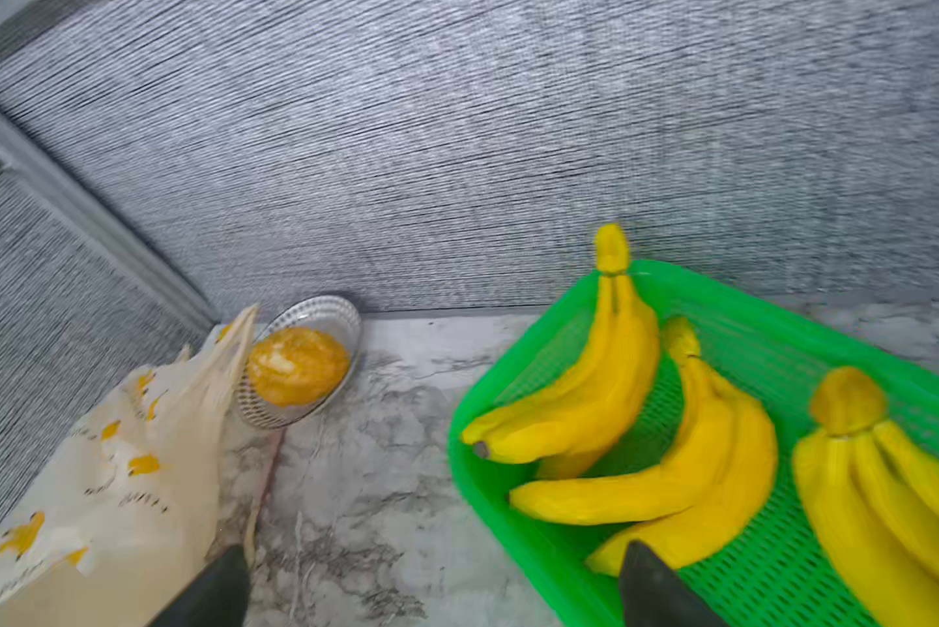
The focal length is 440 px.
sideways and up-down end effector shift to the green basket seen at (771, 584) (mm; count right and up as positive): (241, -211)
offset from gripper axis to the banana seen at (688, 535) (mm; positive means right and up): (181, -182)
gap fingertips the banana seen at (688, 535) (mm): 302
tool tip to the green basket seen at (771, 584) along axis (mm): 143
